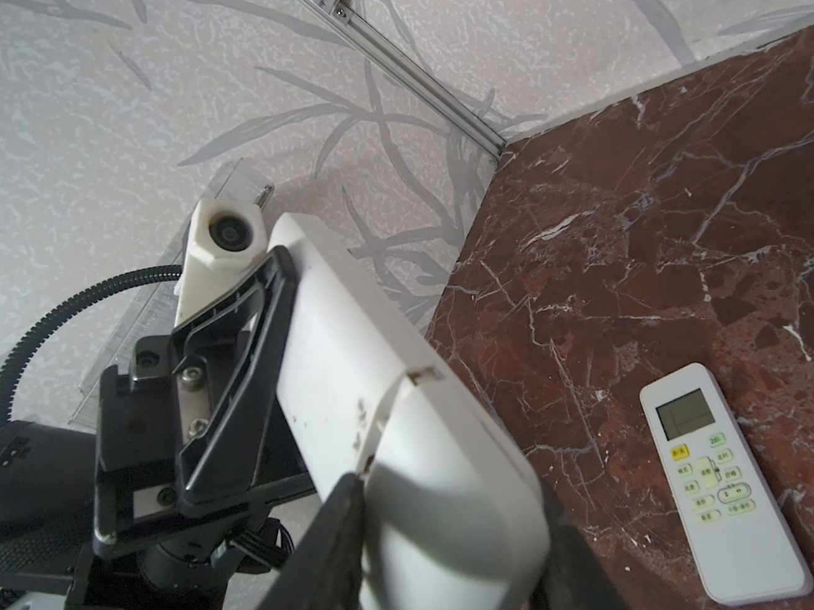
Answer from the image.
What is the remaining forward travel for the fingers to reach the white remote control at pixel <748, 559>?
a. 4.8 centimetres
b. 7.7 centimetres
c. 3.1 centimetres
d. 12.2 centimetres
b.
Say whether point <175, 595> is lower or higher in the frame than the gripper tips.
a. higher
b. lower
b.
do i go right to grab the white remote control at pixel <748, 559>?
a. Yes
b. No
a.
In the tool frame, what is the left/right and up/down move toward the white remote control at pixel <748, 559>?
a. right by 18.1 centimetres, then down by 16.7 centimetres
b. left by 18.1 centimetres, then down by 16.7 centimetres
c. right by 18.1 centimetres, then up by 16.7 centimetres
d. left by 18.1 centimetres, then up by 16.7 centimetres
a.
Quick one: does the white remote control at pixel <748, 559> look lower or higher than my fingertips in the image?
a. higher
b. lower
b.
